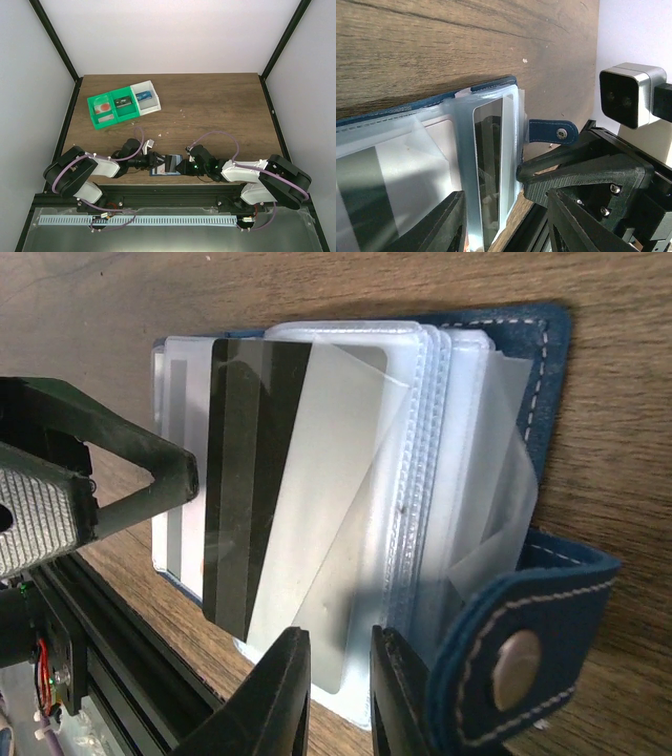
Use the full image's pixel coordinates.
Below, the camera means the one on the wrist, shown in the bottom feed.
> Depth check: which is nearer the camera, the pale grey credit card near column 288, row 489 or the snap strap near column 520, row 657? Tell me briefly.
The snap strap, I think.
> Estimate the distance between the camera and the spot at column 277, row 712. Use millimeters. Tell me briefly.
Close to 63 mm.
> Tell me: the spot at column 643, row 629 or the spot at column 270, row 631, which is nearer the camera? Tell me briefly.
Pretty sure it's the spot at column 643, row 629.
> How much distance separates the camera from the spot at column 550, row 283? Use millimeters. Tell me briefly.
Looks like 75 mm.
